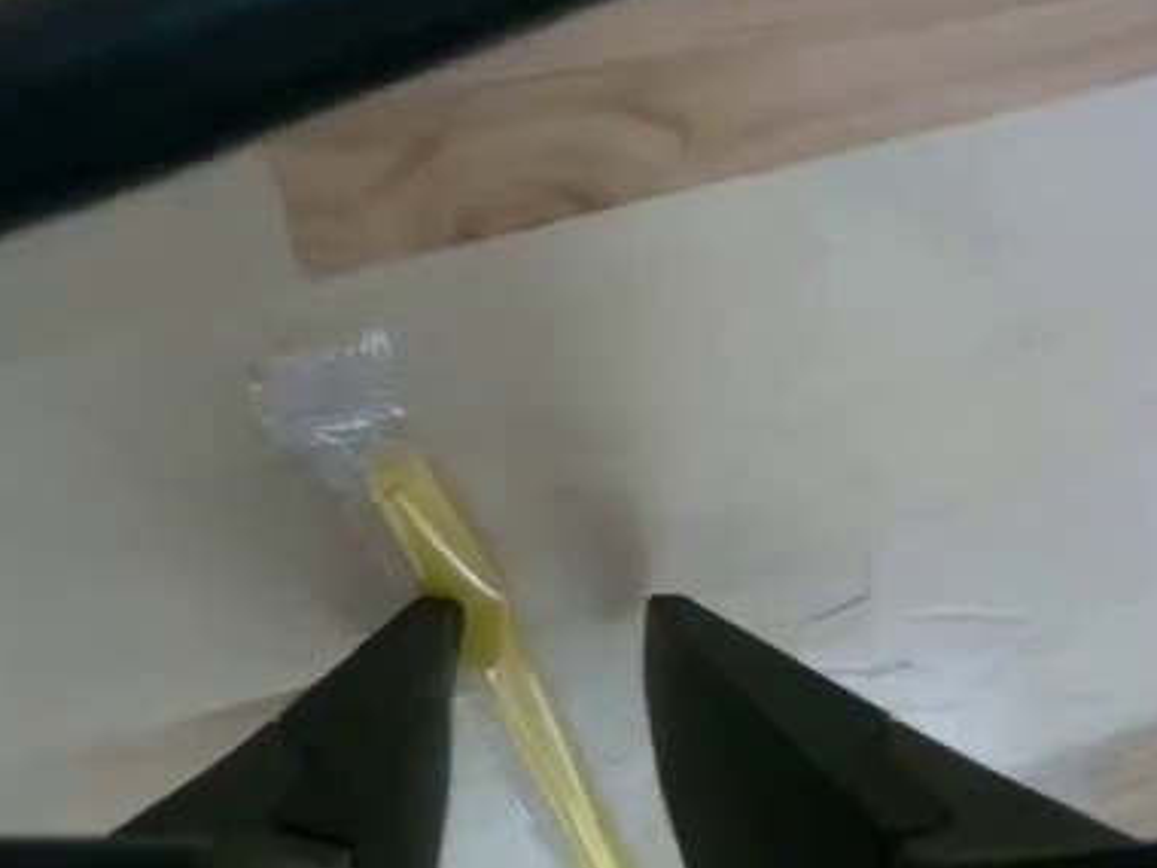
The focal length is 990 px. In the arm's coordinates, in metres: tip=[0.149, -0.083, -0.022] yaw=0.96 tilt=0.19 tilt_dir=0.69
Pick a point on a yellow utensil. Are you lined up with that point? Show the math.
Yellow utensil: pixel (503, 692)
Where the gripper would land: (550, 636)
Offset right in the picture ≈ -0.006 m
Offset up in the picture ≈ -0.007 m
Picture right, in the arm's axes = (cos(yaw), sin(yaw)) = (cos(0.96), sin(0.96)) = (0.574, 0.819)
Picture up, in the arm's axes = (-sin(yaw), cos(yaw)) = (-0.819, 0.574)
Move = offset right · picture right + offset up · picture up = -0.006 · (0.574, 0.819) + (-0.007) · (-0.819, 0.574) = (0.002, -0.009) m
Target = tip + move = (0.149, -0.083) + (0.002, -0.009) = (0.151, -0.092) m
Length of the move = √(0.002² + (-0.009)²) = 0.009 m
Lined up (within 0.02 m)? 0.009 < 0.02, so yes
